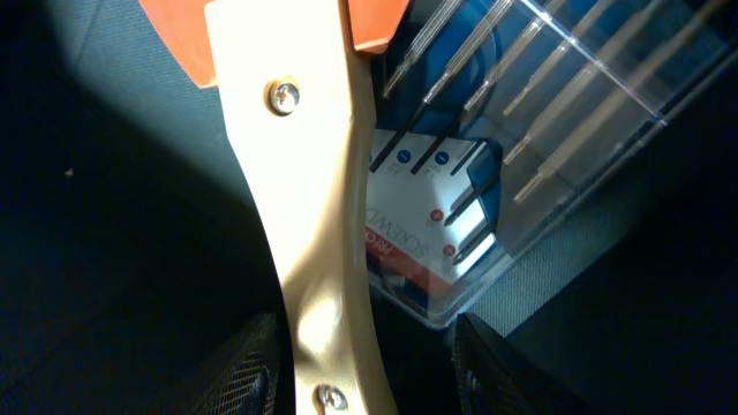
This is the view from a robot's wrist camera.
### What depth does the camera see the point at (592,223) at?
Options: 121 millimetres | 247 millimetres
121 millimetres

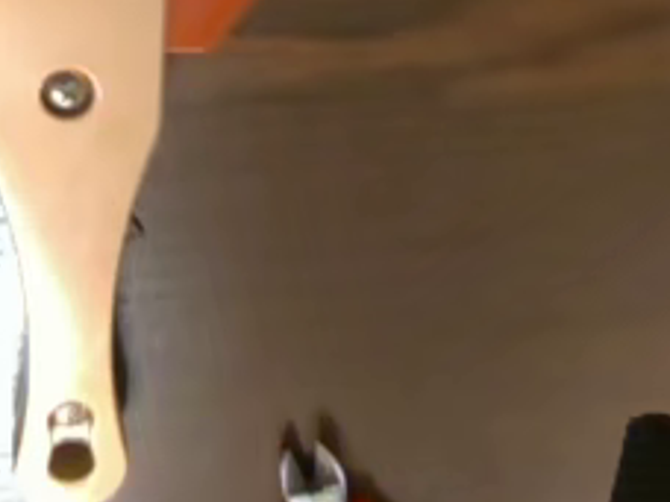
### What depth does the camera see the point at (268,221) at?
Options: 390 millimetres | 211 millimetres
211 millimetres

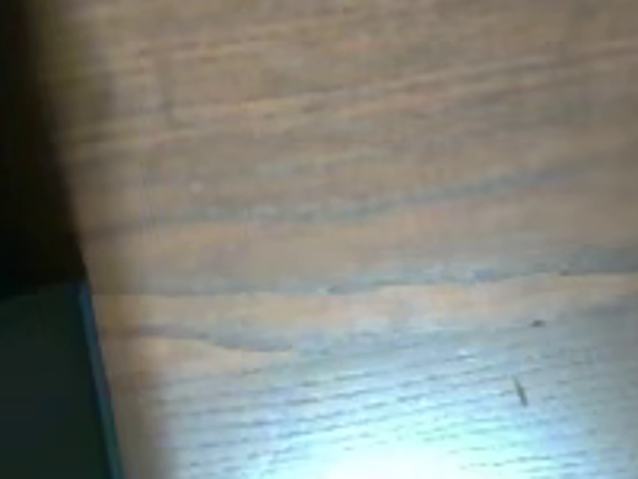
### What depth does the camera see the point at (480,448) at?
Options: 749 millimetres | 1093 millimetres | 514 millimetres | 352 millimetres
352 millimetres

